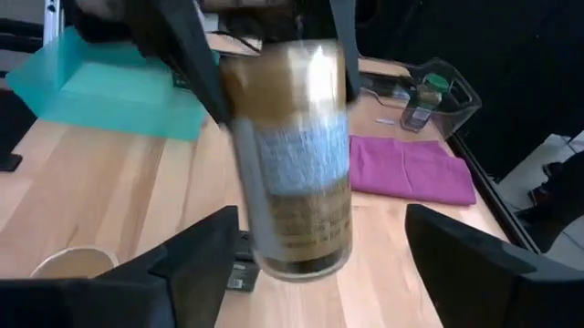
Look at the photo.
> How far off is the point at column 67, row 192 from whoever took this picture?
The z-distance from the camera to the point at column 67, row 192 is 14.4 in.
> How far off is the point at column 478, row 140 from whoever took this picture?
The z-distance from the camera to the point at column 478, row 140 is 67.3 in.
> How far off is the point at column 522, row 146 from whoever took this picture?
The z-distance from the camera to the point at column 522, row 146 is 69.3 in.
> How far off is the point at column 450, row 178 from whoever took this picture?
The z-distance from the camera to the point at column 450, row 178 is 20.0 in.
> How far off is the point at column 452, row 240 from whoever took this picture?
The z-distance from the camera to the point at column 452, row 240 is 3.0 in.
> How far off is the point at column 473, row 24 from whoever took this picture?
The z-distance from the camera to the point at column 473, row 24 is 47.0 in.
